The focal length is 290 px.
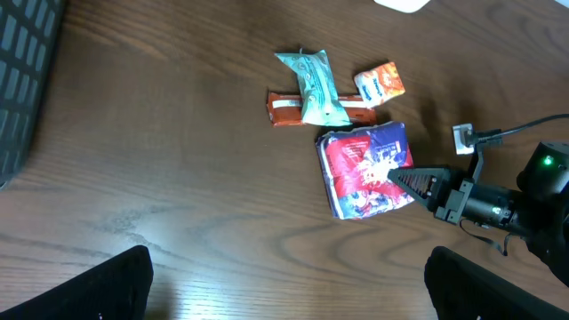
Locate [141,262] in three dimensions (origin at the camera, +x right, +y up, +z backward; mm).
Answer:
(-49, -35, -97)

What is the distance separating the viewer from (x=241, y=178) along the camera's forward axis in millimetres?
405

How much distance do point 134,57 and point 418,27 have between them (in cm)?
45.6

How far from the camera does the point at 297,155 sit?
43.1 centimetres

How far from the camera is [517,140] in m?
0.588

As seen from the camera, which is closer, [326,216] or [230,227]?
[230,227]

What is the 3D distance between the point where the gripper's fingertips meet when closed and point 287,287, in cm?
36.9

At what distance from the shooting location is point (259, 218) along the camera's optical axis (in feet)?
1.358

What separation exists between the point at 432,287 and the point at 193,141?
0.344 meters

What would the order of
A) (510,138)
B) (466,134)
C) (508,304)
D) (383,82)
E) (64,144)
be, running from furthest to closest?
1. (510,138)
2. (383,82)
3. (466,134)
4. (64,144)
5. (508,304)

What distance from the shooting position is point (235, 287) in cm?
40.4

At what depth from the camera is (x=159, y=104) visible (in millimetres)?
369

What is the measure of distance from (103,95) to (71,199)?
5.12 inches

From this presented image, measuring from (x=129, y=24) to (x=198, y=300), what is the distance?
36.9 cm

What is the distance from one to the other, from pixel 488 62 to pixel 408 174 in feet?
1.110

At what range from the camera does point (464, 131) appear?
15.11 inches

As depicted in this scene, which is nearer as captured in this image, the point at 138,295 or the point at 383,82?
the point at 138,295

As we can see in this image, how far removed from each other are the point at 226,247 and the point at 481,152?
36.8cm

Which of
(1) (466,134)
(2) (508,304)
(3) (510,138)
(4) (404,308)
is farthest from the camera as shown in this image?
(3) (510,138)

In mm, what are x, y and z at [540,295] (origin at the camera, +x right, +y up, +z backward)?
(550, -292, -619)

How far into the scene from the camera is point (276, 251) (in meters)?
0.423

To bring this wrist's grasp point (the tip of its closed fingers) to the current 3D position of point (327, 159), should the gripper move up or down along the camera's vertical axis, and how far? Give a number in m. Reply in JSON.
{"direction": "up", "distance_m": 0.035}

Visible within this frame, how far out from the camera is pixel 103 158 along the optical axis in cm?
35.0

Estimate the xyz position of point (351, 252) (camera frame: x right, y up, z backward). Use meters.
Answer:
(0.104, -0.149, -0.464)

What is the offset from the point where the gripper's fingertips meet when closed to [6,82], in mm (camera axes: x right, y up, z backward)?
(-231, 99, -142)

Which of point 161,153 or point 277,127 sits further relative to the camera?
point 277,127

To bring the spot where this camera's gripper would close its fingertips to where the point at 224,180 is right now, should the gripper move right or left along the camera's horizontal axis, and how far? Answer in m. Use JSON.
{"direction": "left", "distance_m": 0.085}
